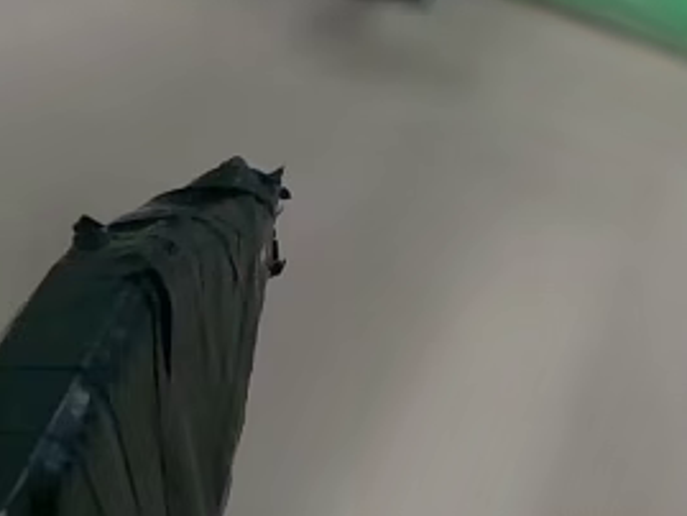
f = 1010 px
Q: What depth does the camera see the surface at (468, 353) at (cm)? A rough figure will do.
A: 22 cm, roughly.
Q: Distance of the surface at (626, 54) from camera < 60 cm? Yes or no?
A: Yes
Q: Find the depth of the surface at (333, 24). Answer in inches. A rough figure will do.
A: Approximately 11 in.
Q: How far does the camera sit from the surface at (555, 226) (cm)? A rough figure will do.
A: It's 23 cm away.
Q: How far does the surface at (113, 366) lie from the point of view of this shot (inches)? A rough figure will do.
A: I'd say 3 in.
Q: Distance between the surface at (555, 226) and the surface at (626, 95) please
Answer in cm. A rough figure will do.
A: Somewhere around 5 cm.
